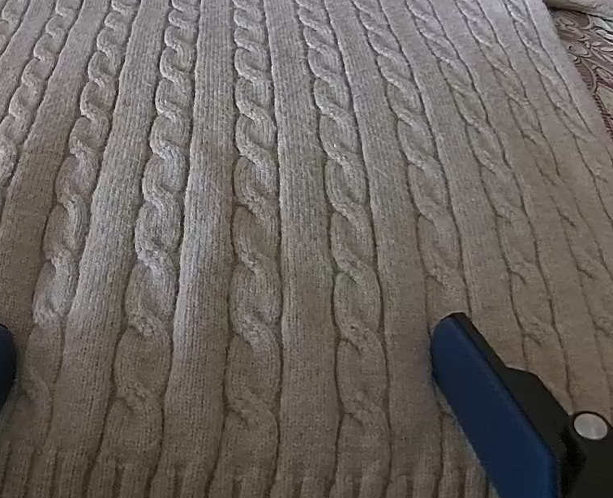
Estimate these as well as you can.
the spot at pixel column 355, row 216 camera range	13.4 cm
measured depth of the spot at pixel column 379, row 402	10.7 cm
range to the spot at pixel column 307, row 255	12.6 cm
